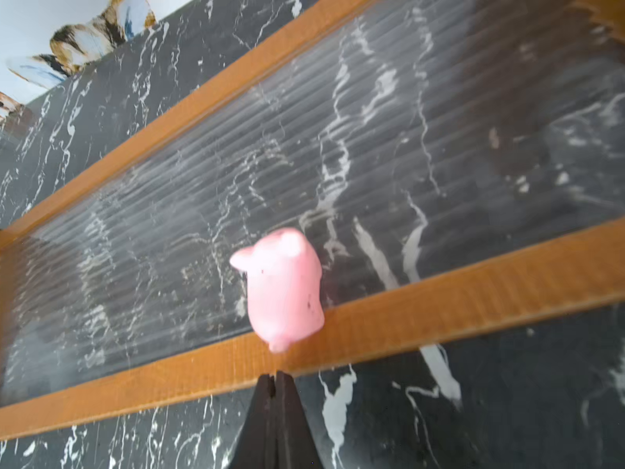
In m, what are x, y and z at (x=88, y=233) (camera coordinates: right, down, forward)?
(-0.202, -0.001, 0.210)

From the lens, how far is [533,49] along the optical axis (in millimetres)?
136

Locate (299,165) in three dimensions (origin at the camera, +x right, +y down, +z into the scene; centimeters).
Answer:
(-1.0, -3.9, 16.0)

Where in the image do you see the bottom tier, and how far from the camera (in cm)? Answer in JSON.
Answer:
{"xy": [441, 309], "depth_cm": 9.9}

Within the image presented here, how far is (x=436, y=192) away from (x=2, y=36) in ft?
1.914

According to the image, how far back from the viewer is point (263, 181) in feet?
0.543

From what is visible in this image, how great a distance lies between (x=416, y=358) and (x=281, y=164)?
0.394 feet

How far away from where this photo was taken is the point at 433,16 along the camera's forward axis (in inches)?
6.23

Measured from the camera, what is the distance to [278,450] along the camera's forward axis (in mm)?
59

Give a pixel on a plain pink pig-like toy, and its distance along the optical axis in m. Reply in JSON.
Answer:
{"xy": [285, 288], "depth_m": 0.094}

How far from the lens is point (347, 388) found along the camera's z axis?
0.399ft

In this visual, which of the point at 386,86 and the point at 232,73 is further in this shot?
the point at 232,73

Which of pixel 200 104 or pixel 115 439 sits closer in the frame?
pixel 115 439

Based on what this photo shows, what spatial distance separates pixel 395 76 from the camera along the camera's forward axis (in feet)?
0.511

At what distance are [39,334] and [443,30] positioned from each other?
1.182ft

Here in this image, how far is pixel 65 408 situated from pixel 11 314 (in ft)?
0.541

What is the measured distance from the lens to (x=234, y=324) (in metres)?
0.144

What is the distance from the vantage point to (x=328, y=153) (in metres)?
0.156

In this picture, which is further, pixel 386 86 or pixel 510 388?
pixel 386 86
